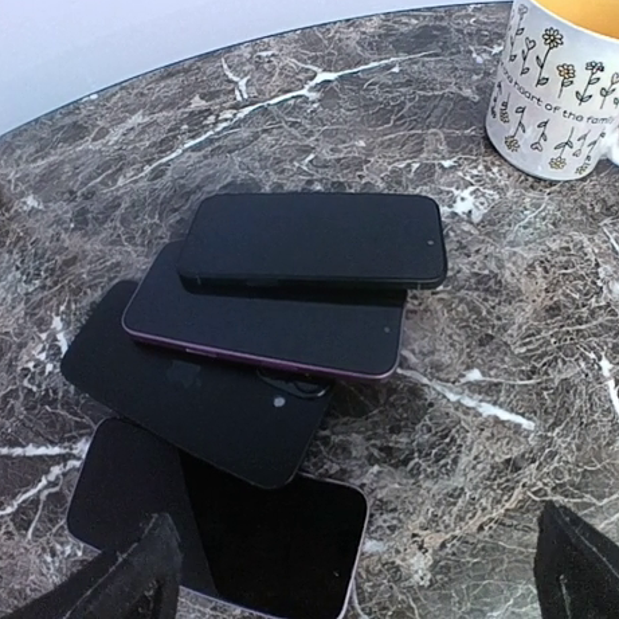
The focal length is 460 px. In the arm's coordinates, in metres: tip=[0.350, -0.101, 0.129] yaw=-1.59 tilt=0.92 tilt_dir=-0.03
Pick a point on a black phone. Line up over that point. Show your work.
Black phone: pixel (312, 239)
Going straight down, the gripper lands at: (354, 535)
Offset right in the picture ≈ -0.020 m
Offset up in the picture ≈ 0.152 m
Picture right, in the arm's axes = (cos(yaw), sin(yaw)) = (cos(-1.59), sin(-1.59)) = (-0.019, -1.000)
Picture up, in the arm's axes = (-sin(yaw), cos(yaw)) = (1.000, -0.019)
Move = offset right × picture right + offset up × picture up = -0.020 × (-0.019, -1.000) + 0.152 × (1.000, -0.019) = (0.152, 0.017) m
Target = tip + move = (0.350, -0.101) + (0.152, 0.017) = (0.502, -0.084) m
Length of the move = √(0.152² + 0.017²) = 0.153 m
Already lined up (within 0.02 m)? 0.153 ≥ 0.02, so no
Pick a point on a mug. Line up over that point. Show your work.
Mug: pixel (580, 42)
Going straight down, the gripper lands at: (354, 535)
Offset right in the picture ≈ 0.119 m
Offset up in the picture ≈ 0.205 m
Picture right, in the arm's axes = (cos(yaw), sin(yaw)) = (cos(-1.59), sin(-1.59)) = (-0.019, -1.000)
Picture up, in the arm's axes = (-sin(yaw), cos(yaw)) = (1.000, -0.019)
Move = offset right × picture right + offset up × picture up = 0.119 × (-0.019, -1.000) + 0.205 × (1.000, -0.019) = (0.203, -0.123) m
Target = tip + move = (0.350, -0.101) + (0.203, -0.123) = (0.553, -0.224) m
Length of the move = √(0.203² + (-0.123)²) = 0.237 m
Already lined up (within 0.02 m)? 0.237 ≥ 0.02, so no
